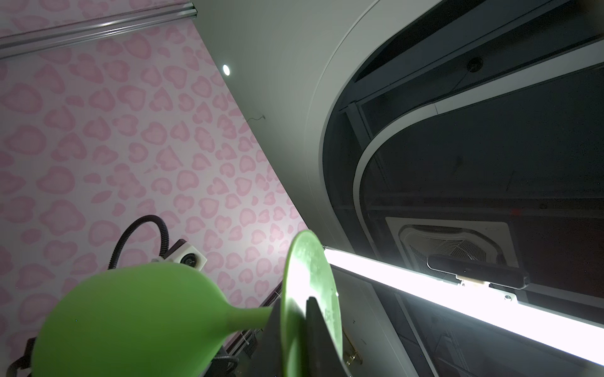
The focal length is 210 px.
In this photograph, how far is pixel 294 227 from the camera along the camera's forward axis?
3.175 feet

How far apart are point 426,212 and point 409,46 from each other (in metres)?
1.324

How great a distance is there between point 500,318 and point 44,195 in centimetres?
112.2

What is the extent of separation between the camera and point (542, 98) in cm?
127.8

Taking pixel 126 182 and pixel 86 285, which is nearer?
pixel 86 285

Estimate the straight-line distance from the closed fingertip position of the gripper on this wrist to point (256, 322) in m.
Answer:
0.018

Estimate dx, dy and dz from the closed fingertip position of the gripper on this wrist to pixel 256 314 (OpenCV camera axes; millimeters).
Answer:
(-16, 4, 4)

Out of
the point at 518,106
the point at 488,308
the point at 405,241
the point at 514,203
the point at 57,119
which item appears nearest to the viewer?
the point at 488,308

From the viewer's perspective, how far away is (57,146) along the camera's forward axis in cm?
56.8

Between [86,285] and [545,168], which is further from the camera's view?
[545,168]

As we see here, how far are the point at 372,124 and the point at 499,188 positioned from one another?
1162 mm

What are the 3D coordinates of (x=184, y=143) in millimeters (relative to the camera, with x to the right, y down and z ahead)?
(-382, -148, 741)

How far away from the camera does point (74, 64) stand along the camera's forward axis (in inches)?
23.16

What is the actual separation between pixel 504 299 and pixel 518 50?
1604 millimetres

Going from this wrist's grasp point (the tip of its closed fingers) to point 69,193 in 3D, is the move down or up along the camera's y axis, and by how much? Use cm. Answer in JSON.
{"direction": "up", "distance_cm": 3.9}

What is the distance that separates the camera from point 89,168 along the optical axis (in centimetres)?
60.3

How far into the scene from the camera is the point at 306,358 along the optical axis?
0.076 meters

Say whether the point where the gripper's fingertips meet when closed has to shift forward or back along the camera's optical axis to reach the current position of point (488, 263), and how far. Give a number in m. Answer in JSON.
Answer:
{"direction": "forward", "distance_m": 0.347}

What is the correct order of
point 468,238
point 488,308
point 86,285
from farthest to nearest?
1. point 468,238
2. point 488,308
3. point 86,285

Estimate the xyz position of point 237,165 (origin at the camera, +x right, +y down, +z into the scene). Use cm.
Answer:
(-22.3, -8.7, 84.6)

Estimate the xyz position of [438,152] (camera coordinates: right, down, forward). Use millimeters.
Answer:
(1256, -289, 1834)

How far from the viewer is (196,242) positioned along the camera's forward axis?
752mm

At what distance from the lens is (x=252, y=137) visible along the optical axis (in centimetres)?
88.4

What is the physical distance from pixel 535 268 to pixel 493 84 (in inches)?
53.25

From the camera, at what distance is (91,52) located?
608 millimetres

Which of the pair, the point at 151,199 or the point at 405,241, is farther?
the point at 405,241

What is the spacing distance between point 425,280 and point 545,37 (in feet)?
5.300
